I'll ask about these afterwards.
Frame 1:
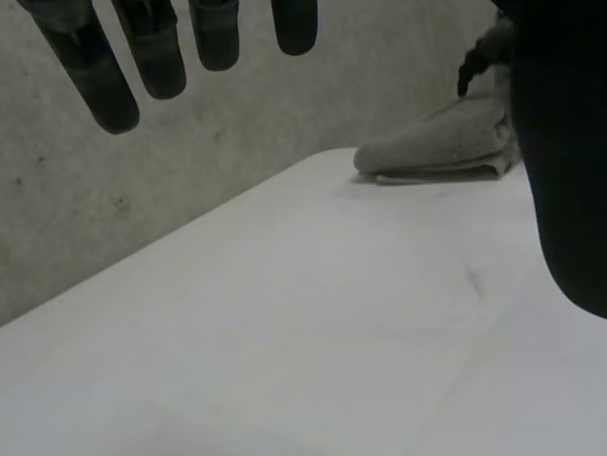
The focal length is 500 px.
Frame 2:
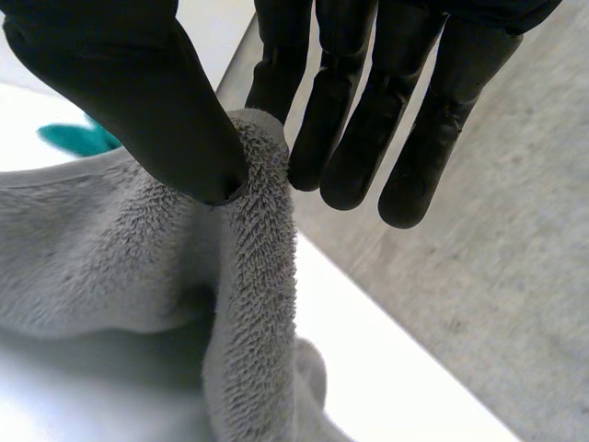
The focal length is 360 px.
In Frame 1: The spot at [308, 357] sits 37.5 cm from the camera.
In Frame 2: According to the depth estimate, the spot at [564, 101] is 55.3 cm from the camera.
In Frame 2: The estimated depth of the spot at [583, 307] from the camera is 53.9 cm.
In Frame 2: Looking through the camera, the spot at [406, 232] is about 68.6 cm away.
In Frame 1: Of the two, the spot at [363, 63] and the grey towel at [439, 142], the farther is the spot at [363, 63].
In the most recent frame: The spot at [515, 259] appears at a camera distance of 58.6 cm.
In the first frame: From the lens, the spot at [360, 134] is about 112.6 cm away.
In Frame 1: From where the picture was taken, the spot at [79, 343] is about 50.4 cm away.
